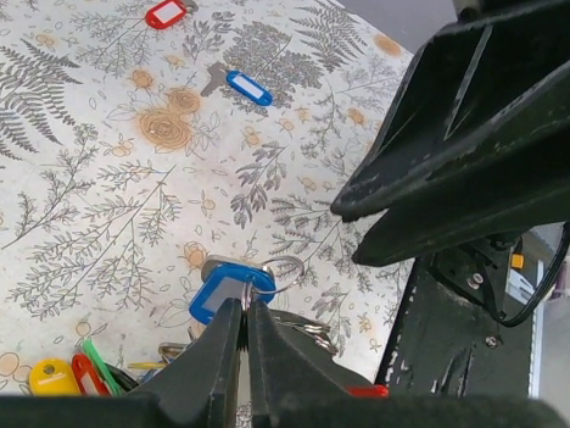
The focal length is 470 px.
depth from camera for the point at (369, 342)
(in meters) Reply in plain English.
The estimated depth of the point at (369, 342) from the camera is 0.343 m.
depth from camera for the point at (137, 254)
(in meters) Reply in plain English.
The estimated depth of the point at (137, 254) from the camera is 0.303 m.
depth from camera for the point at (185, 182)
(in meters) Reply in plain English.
The estimated depth of the point at (185, 182) from the camera is 0.355 m.
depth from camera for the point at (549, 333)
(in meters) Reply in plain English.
The estimated depth of the point at (549, 333) from the camera is 0.431 m.
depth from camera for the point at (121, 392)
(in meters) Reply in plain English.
The estimated depth of the point at (121, 392) from the camera is 0.241 m.
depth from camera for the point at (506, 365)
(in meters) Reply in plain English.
The estimated depth of the point at (506, 365) from the camera is 0.381 m.
